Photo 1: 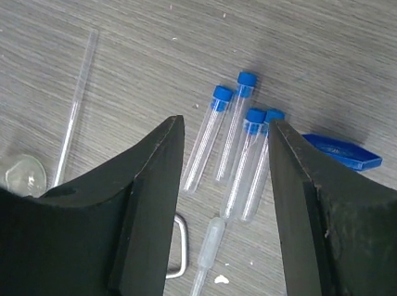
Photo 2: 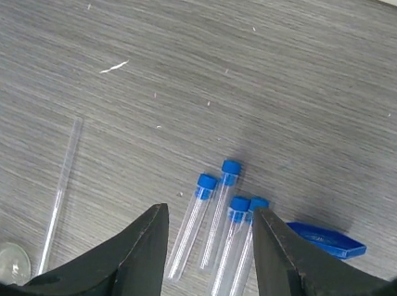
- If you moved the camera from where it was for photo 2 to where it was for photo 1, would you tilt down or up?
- down
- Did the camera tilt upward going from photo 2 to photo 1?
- no
